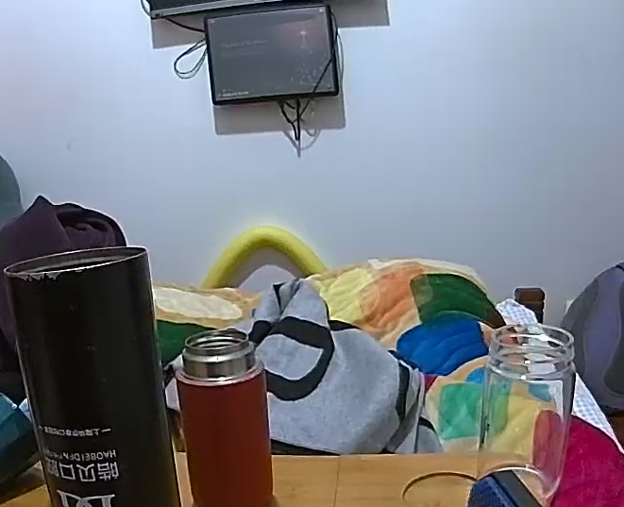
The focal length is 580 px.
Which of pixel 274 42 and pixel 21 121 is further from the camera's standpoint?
pixel 21 121

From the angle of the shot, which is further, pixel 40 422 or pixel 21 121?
pixel 21 121

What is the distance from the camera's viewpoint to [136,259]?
0.227 metres

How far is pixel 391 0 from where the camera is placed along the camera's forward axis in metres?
1.735

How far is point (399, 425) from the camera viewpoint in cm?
64.1

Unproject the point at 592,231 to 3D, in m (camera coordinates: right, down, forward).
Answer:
(0.973, -0.094, 1.855)

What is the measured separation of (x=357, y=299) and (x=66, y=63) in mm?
1383

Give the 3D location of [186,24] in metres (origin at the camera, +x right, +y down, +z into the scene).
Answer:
(-0.385, -0.759, 1.780)

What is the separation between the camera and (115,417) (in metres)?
0.220

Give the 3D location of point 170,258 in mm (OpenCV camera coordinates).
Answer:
(-485, 13, 1969)

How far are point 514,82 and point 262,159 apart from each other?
2.839 feet

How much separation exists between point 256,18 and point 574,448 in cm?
153.8

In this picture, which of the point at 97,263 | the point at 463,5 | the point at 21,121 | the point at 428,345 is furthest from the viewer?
the point at 21,121

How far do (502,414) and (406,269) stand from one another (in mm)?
761

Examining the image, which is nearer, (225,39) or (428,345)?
(428,345)

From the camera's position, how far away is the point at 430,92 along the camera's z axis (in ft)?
5.886

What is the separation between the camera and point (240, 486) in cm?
37.5

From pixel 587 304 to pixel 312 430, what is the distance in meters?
1.477

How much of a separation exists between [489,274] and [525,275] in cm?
13.0

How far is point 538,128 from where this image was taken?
1796 millimetres

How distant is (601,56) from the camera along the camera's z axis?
67.89 inches

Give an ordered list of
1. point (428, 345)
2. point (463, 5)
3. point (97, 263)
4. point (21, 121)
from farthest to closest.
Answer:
point (21, 121), point (463, 5), point (428, 345), point (97, 263)

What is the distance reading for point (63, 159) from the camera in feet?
6.224
